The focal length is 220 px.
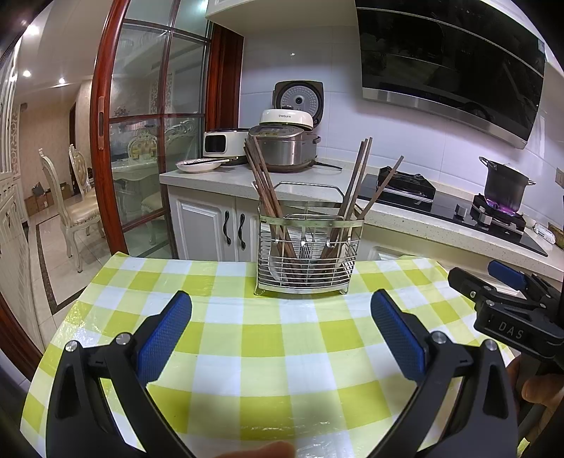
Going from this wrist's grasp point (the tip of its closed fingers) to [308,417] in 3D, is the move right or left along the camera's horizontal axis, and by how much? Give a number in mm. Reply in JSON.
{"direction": "right", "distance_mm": 30}

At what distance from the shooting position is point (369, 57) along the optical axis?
61.8 centimetres

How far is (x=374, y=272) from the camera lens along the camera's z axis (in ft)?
1.38

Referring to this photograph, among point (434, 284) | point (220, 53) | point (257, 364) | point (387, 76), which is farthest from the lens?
point (220, 53)

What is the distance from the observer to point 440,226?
42.9cm

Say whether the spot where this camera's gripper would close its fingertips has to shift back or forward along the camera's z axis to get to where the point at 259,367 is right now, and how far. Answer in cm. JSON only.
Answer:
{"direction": "forward", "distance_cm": 9.9}

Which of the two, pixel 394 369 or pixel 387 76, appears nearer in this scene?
pixel 394 369

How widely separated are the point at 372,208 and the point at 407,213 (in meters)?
0.10

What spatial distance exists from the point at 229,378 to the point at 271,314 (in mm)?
125

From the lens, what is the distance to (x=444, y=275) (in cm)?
40.7

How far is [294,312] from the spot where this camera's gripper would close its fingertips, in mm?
211

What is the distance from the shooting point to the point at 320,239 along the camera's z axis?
29.5 centimetres

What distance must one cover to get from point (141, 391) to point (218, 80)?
4.643ft

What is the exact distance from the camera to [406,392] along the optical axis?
182 millimetres

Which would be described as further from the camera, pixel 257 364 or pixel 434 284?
pixel 434 284

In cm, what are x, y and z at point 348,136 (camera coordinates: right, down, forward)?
(33.3, -47.0, 96.8)

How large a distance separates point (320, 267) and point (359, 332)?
0.384 ft

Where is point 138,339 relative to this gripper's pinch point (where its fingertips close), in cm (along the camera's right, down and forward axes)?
(-6.0, 1.1, -6.2)

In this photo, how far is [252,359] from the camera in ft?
0.79

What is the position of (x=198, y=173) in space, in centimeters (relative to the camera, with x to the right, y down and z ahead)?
(-32.2, -22.5, 78.2)

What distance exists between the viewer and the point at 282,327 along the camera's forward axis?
29.3cm

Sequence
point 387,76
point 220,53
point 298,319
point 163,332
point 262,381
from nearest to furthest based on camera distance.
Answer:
point 163,332
point 262,381
point 298,319
point 387,76
point 220,53

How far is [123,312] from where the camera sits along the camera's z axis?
0.27 metres

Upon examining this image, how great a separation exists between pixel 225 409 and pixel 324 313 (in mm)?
205

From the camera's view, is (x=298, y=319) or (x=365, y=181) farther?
(x=365, y=181)

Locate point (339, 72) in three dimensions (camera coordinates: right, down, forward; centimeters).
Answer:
(28.9, -79.7, 84.5)

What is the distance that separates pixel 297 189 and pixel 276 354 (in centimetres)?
46.1
